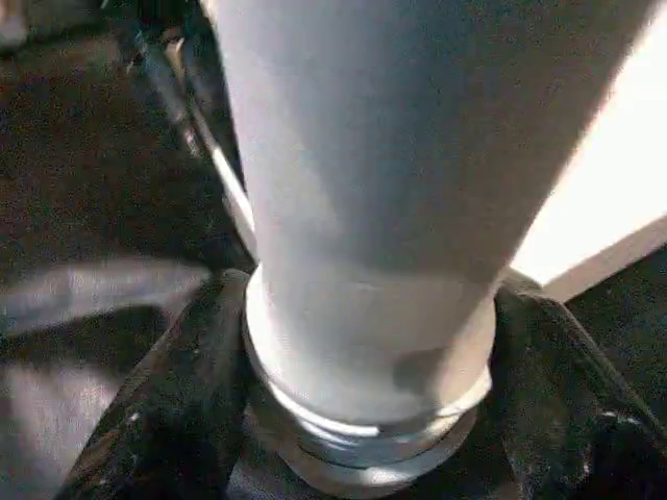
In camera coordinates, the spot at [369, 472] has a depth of 9 cm.
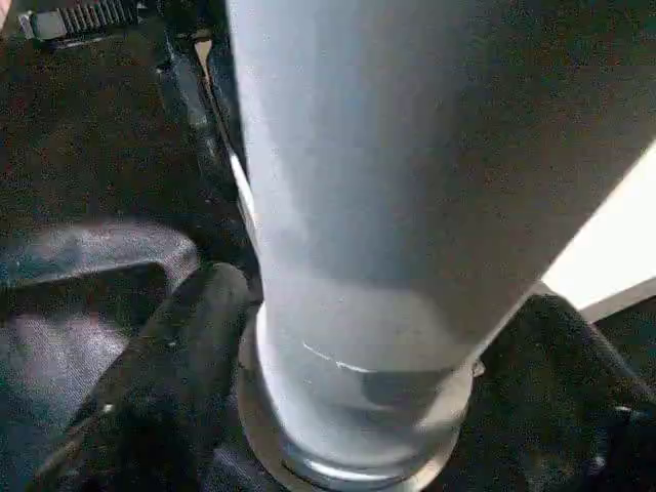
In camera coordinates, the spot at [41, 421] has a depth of 16 cm.
